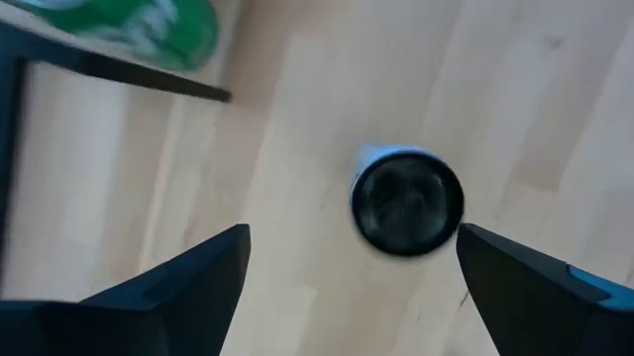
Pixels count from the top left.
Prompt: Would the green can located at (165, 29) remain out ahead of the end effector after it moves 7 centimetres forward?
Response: Yes.

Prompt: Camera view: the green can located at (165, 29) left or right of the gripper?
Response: Left.

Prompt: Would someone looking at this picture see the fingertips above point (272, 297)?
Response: Yes.

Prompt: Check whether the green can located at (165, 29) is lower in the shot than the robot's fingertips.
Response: No.

